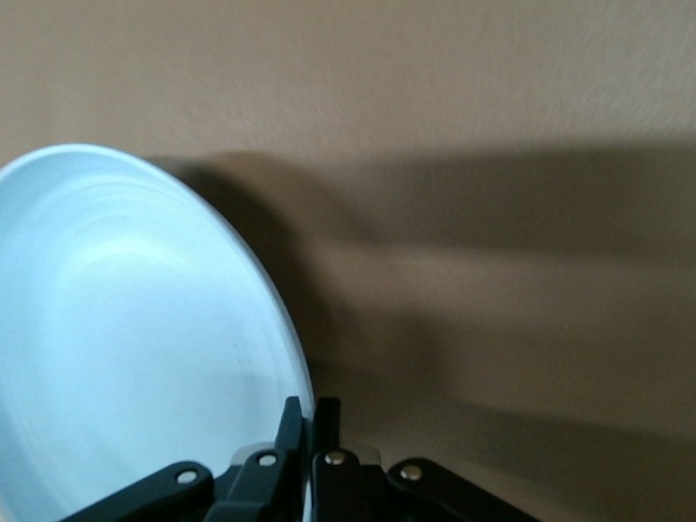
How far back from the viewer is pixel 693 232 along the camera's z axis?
0.115 metres

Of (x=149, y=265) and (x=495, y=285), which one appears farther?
(x=149, y=265)

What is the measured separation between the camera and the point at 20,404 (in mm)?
237

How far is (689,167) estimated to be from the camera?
112 millimetres

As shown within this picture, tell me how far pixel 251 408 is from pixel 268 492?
8.9 centimetres

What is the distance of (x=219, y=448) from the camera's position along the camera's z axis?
0.659 feet

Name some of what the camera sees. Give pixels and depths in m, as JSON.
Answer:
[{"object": "blue plate", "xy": [114, 348], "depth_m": 0.221}]

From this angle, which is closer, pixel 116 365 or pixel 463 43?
pixel 463 43

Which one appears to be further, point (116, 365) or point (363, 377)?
point (116, 365)

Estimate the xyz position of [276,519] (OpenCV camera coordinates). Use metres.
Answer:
(-0.016, 0.056, 0.100)

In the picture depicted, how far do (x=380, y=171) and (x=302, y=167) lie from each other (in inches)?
1.24

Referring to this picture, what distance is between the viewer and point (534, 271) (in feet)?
0.448

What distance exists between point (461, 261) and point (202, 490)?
9.6 centimetres

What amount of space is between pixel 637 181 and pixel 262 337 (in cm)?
13.4

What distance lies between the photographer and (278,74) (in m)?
0.165

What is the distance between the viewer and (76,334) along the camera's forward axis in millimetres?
228

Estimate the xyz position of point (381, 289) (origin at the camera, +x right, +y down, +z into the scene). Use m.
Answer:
(0.012, 0.010, 0.163)

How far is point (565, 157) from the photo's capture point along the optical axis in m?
0.125
